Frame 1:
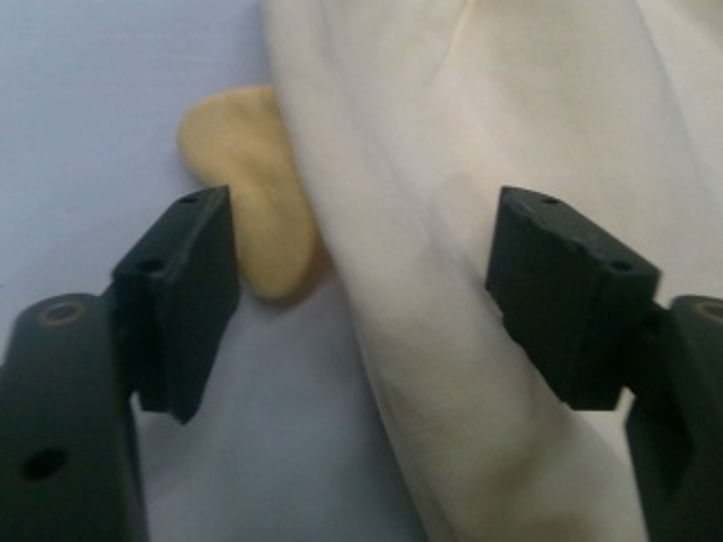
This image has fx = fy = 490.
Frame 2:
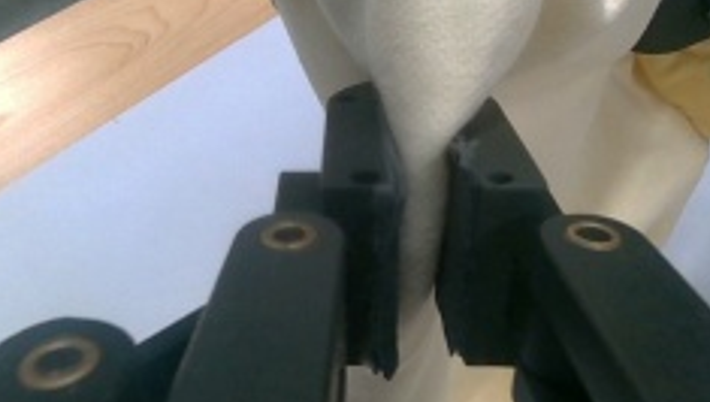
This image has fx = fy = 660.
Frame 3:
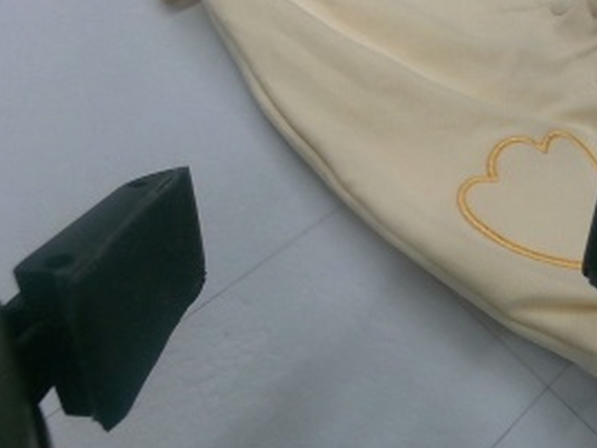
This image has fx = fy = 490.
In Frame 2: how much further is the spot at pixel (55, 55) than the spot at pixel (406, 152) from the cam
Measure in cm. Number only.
23.9
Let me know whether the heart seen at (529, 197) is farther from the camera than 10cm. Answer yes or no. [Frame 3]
Yes.
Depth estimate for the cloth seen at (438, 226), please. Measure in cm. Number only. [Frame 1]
10.6
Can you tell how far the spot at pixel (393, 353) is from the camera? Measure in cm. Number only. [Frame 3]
15.0
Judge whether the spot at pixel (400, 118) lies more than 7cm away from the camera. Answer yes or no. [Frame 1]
Yes.
